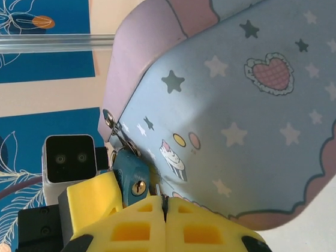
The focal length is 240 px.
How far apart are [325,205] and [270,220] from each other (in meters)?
0.137

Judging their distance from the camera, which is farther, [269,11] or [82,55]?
[82,55]

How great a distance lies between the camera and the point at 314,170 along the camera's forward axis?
2.81 inches

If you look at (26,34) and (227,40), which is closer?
(227,40)

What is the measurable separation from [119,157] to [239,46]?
8.5 cm

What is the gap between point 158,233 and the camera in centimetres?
6.5

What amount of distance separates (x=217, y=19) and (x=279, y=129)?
3.9 centimetres

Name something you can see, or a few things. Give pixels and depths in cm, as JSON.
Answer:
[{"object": "padlock", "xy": [130, 172], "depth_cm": 11.7}, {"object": "key", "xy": [158, 188], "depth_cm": 13.0}]

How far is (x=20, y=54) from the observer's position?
742 millimetres

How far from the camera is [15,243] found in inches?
24.86

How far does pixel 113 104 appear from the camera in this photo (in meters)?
0.109

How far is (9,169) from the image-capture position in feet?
2.184

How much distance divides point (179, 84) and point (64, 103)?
0.754m

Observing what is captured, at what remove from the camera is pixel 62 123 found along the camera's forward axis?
2.401 feet

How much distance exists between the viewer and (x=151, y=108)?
0.274ft

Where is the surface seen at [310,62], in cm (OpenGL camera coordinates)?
(5.0, 2.2, -8.2)

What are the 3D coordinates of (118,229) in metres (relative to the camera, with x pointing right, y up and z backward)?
(-0.015, -0.031, -0.070)
